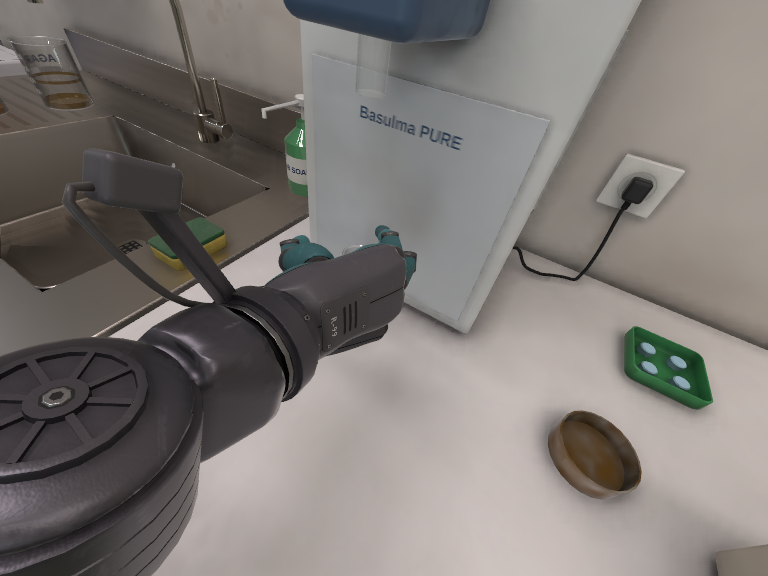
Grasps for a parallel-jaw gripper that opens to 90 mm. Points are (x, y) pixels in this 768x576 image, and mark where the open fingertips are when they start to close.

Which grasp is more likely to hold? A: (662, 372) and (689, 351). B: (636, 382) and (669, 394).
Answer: A

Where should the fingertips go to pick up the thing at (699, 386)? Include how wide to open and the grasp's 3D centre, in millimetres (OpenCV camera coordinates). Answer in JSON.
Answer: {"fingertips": [[652, 372], [716, 404]], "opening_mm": 81, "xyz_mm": [433, 144, 448]}

